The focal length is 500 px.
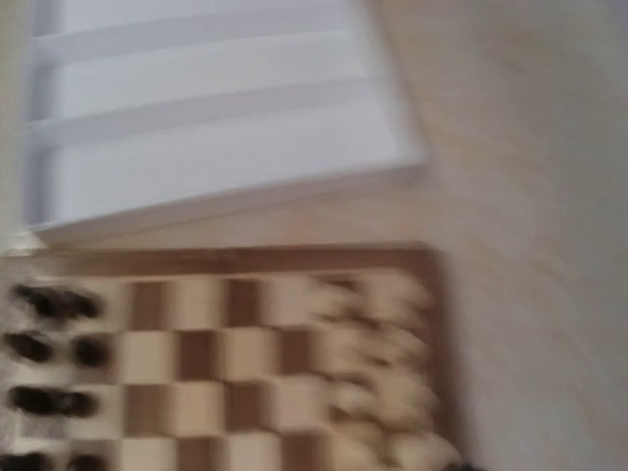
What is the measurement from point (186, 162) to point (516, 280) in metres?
0.258

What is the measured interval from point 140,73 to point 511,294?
33.2 centimetres

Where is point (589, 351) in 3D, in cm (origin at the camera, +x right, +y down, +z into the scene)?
(21.3, 8.8, 34.7)

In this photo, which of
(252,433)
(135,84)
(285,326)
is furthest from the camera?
(135,84)

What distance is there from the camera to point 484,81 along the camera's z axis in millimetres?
426

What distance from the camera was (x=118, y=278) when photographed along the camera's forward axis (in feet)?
0.954

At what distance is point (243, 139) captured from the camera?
36.6 centimetres

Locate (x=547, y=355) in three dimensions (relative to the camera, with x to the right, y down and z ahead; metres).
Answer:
(0.174, 0.088, 0.341)

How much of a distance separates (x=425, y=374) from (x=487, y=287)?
0.094 m

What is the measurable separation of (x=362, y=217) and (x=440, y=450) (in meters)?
0.167

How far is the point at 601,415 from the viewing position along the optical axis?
33.0 centimetres

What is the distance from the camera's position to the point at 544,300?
35.6 centimetres

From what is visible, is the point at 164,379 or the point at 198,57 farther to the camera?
the point at 198,57

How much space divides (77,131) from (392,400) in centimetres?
27.8

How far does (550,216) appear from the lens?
38.5 cm

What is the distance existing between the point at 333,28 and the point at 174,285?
26.6cm

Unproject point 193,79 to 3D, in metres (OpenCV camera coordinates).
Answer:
(-0.091, -0.123, 0.380)

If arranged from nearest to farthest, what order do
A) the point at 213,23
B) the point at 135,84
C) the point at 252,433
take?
the point at 252,433 → the point at 135,84 → the point at 213,23

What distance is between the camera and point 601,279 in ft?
1.218

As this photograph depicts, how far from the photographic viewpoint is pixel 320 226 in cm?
35.1

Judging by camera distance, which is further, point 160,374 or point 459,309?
point 459,309

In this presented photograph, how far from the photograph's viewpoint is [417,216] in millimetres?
366

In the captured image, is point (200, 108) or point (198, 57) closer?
point (200, 108)
